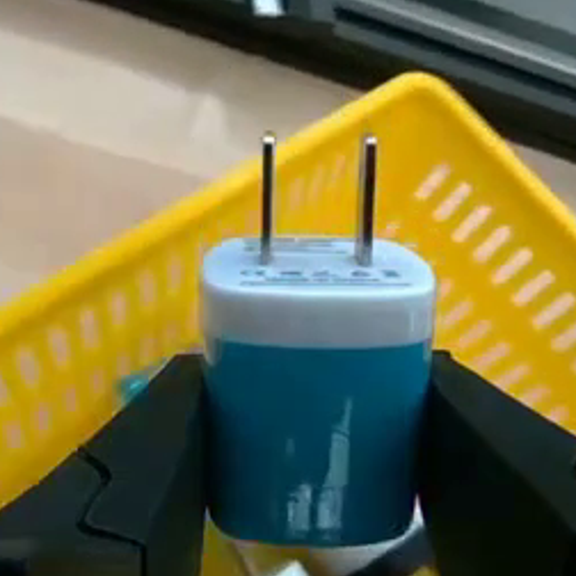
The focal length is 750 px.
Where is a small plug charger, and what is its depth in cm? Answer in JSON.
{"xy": [316, 300], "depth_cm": 8.9}
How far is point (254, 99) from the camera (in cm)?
23.8
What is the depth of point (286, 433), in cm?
9.2
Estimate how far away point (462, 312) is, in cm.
19.1
